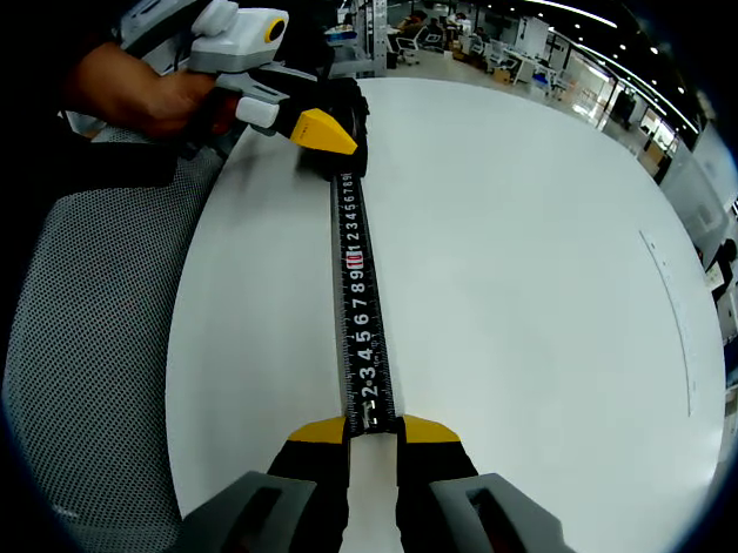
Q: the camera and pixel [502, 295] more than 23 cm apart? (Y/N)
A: N
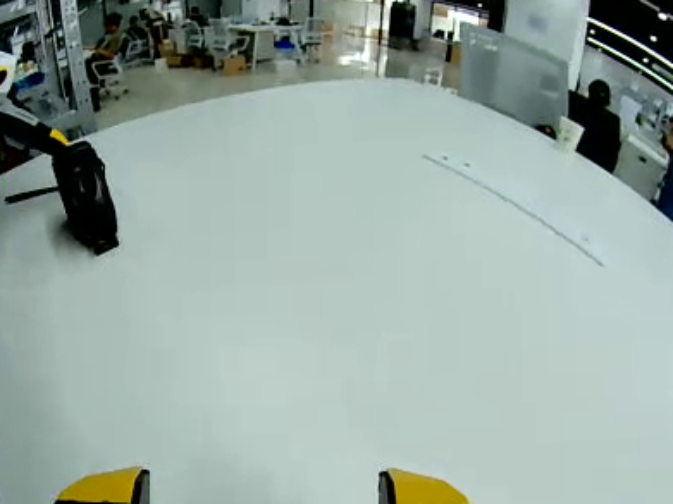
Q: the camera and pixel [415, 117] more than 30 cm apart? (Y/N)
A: Y
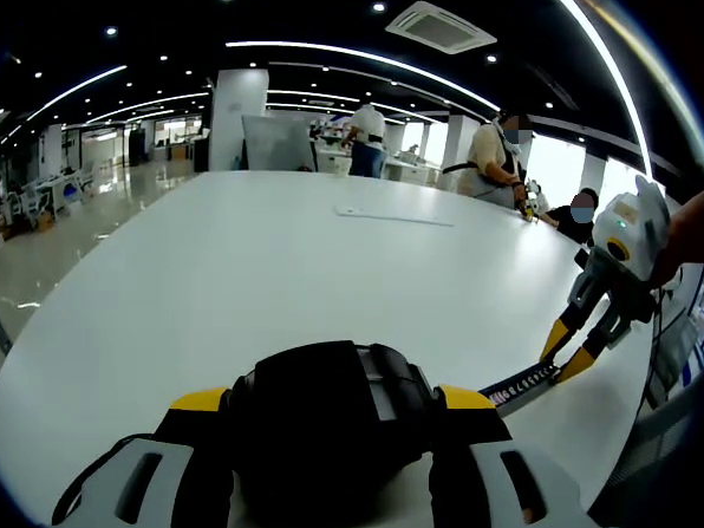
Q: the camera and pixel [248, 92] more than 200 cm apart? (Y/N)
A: Y
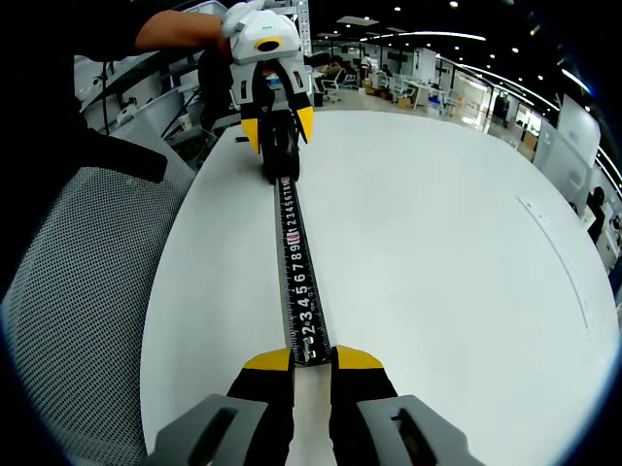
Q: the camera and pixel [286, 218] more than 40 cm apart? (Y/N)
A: N
